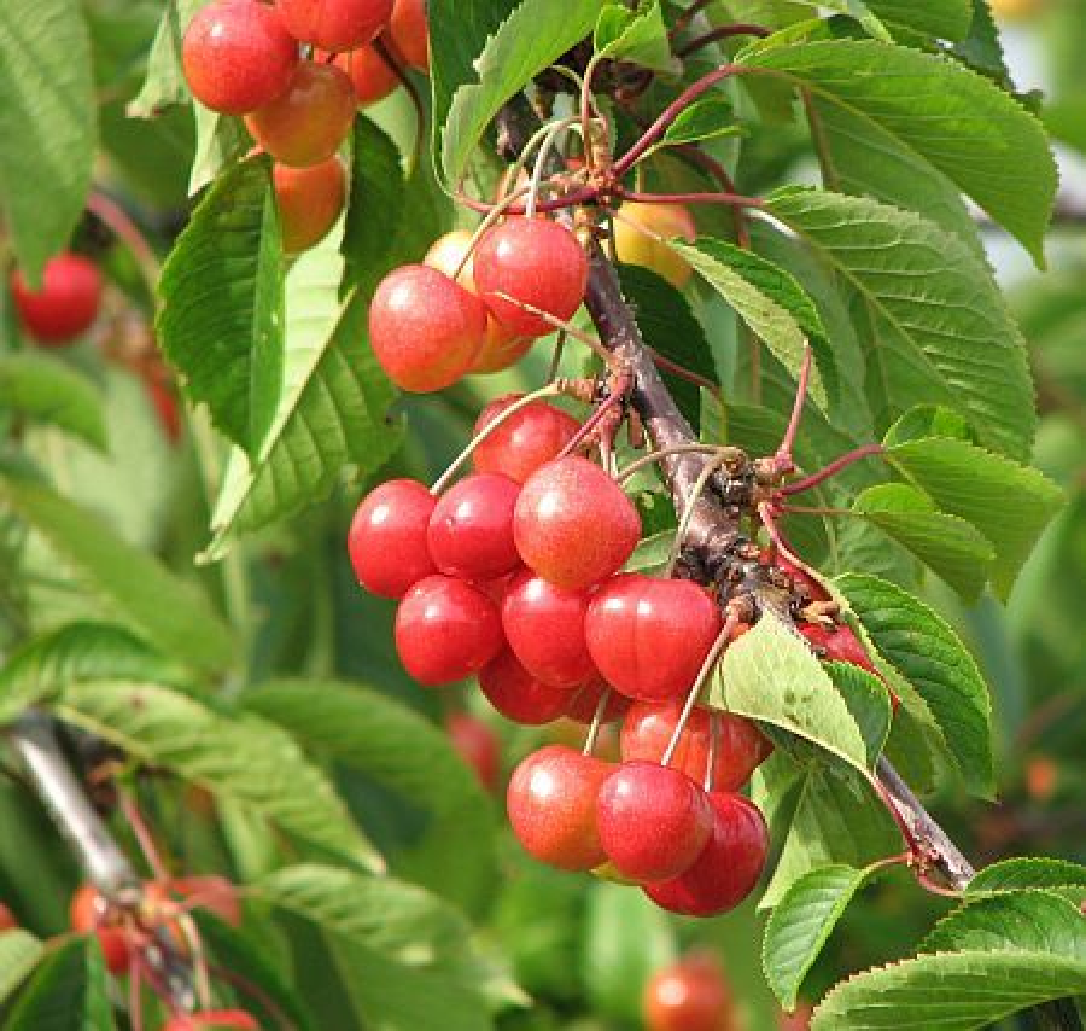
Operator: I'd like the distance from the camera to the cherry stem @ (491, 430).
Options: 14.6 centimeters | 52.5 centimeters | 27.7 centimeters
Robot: 52.5 centimeters
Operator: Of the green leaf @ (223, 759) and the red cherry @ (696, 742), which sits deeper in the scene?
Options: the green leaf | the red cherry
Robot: the green leaf
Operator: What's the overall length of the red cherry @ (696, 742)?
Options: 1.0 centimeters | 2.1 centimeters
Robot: 2.1 centimeters
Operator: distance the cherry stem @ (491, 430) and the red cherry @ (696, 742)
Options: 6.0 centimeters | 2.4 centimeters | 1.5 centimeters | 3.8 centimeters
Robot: 6.0 centimeters
